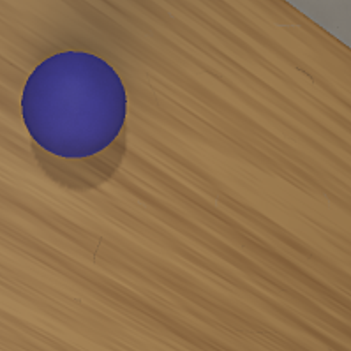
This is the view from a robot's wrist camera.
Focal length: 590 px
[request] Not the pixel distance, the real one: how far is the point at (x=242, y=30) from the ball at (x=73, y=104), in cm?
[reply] roughly 14.2 centimetres
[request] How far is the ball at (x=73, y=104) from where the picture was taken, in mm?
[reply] Maybe 341 millimetres.
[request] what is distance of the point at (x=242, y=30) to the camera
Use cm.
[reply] I'd say 42.0 centimetres.
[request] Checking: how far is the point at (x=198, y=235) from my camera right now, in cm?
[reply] It's about 44.4 centimetres away.
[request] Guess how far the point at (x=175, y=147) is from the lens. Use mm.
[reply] It's 427 millimetres away.
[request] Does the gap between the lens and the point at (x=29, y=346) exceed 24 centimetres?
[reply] Yes.
